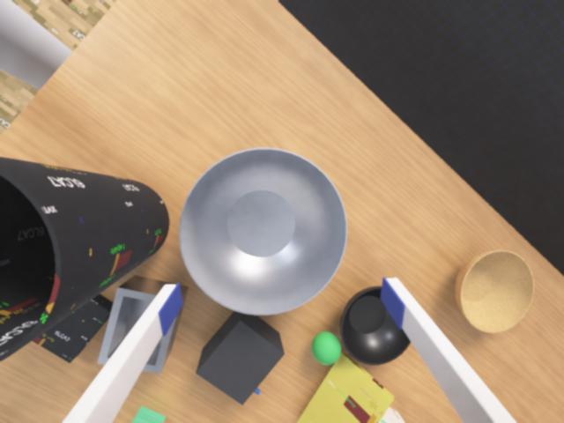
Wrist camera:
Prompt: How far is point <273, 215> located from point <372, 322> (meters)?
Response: 0.215

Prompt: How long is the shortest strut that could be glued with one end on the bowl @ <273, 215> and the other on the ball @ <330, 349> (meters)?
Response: 0.090

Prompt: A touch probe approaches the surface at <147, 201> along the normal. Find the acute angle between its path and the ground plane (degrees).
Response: 1

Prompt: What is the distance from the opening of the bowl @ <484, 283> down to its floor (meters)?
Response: 0.036

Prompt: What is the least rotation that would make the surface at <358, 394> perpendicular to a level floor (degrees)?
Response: 46

